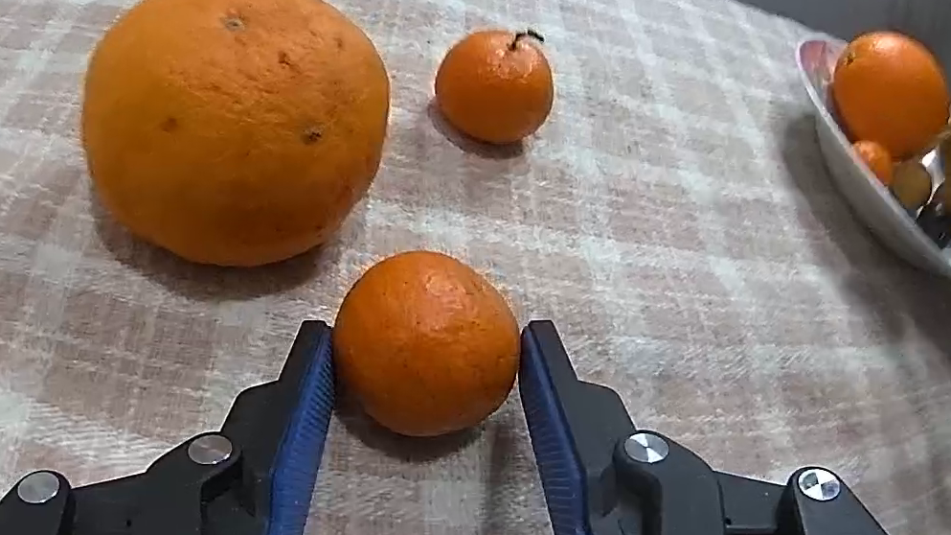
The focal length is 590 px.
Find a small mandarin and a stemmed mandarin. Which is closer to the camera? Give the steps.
Small mandarin: at (426, 341), depth: about 10.3 cm
Stemmed mandarin: at (493, 84), depth: about 17.2 cm
Compare the depths: 10.3 < 17.2
Answer: small mandarin
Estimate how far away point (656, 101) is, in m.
0.236
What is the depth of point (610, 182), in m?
0.193
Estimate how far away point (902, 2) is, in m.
0.487
